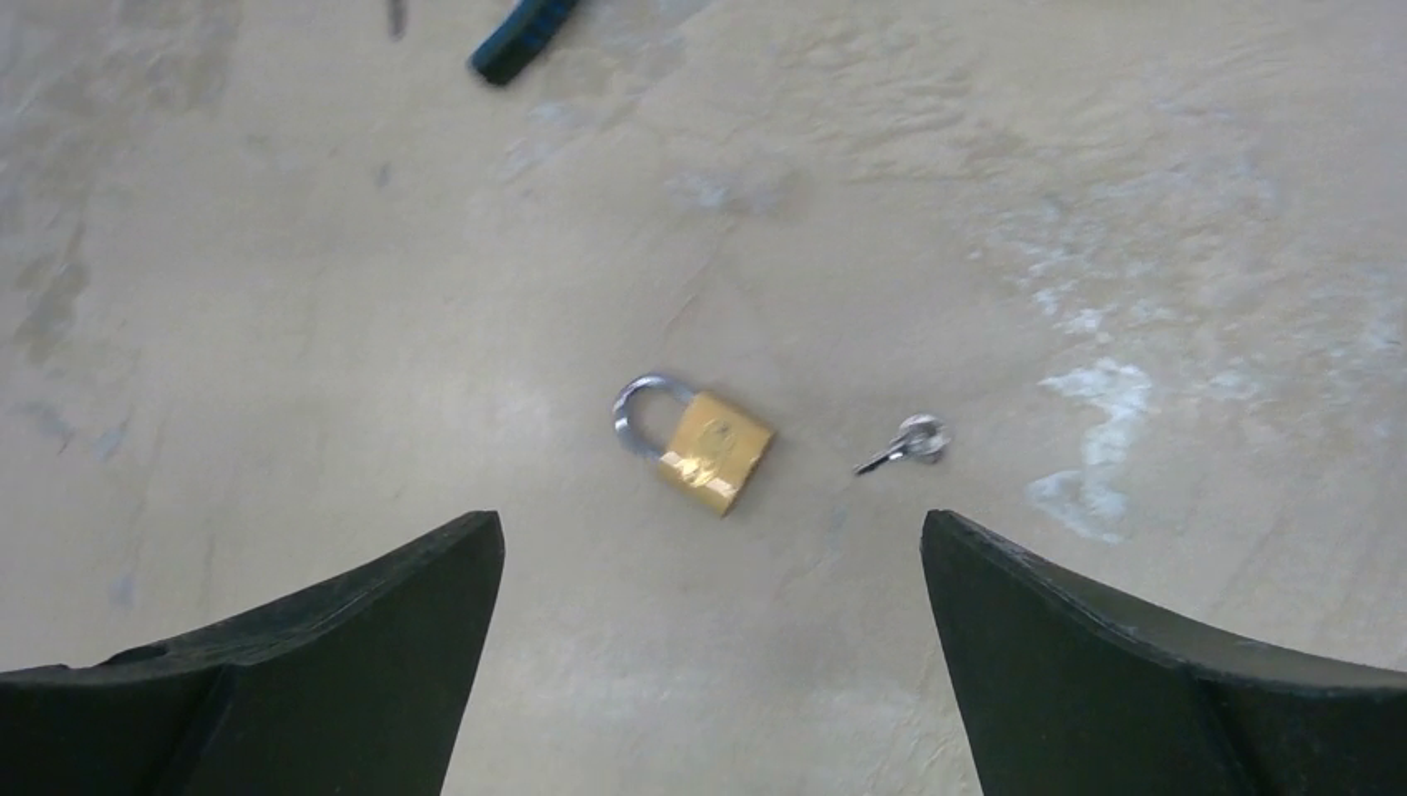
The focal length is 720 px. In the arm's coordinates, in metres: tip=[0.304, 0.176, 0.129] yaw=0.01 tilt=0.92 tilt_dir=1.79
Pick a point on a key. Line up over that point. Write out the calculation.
Key: pixel (921, 440)
Where the gripper would land: (796, 505)
Error right in the image ≈ 0.044 m
Error up in the image ≈ 0.024 m
Image right, in the arm's axes = (cos(yaw), sin(yaw)) = (cos(0.01), sin(0.01)) = (1.000, 0.010)
Image up, in the arm's axes = (-sin(yaw), cos(yaw)) = (-0.010, 1.000)
Move = error right * image right + error up * image up = 0.044 * (1.000, 0.010) + 0.024 * (-0.010, 1.000) = (0.044, 0.024) m
Target = tip + move = (0.304, 0.176) + (0.044, 0.024) = (0.348, 0.200) m
Length of the move = sqrt(0.044^2 + 0.024^2) = 0.050 m
Lined up before the move (within 0.02 m)? 0.050 >= 0.02, so no
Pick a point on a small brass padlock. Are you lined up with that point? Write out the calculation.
Small brass padlock: pixel (720, 440)
Where the gripper would land: (796, 505)
Error right in the image ≈ -0.024 m
Error up in the image ≈ 0.023 m
Image right, in the arm's axes = (cos(yaw), sin(yaw)) = (cos(0.01), sin(0.01)) = (1.000, 0.010)
Image up, in the arm's axes = (-sin(yaw), cos(yaw)) = (-0.010, 1.000)
Move = error right * image right + error up * image up = -0.024 * (1.000, 0.010) + 0.023 * (-0.010, 1.000) = (-0.024, 0.023) m
Target = tip + move = (0.304, 0.176) + (-0.024, 0.023) = (0.280, 0.199) m
Length of the move = sqrt((-0.024)^2 + 0.023^2) = 0.033 m
Lined up (within 0.02 m)? 0.033 >= 0.02, so no
